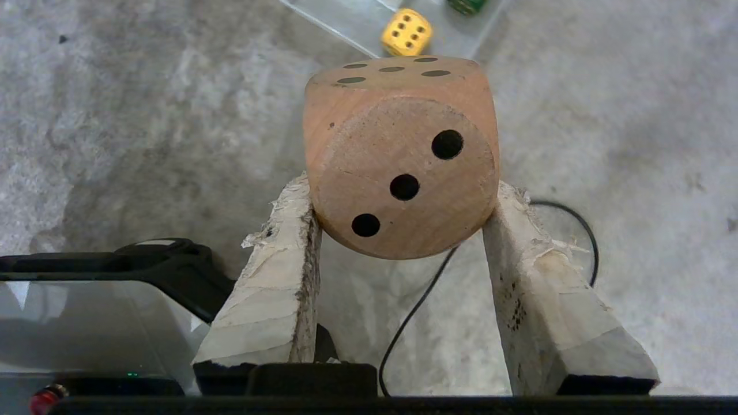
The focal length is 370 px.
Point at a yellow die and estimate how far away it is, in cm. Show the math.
Location: (408, 30)
Edges: (388, 23), (425, 46)
Span in the image = √((425 - 388)² + (46 - 23)²) = 44 px
Real span ≈ 5.3 cm
Distance from the camera = focal length · real span / span in the image = 370 · 5.3 / 44 = 44.6 cm
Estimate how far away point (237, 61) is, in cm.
52.7
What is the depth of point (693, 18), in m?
0.483
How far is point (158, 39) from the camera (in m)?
0.528
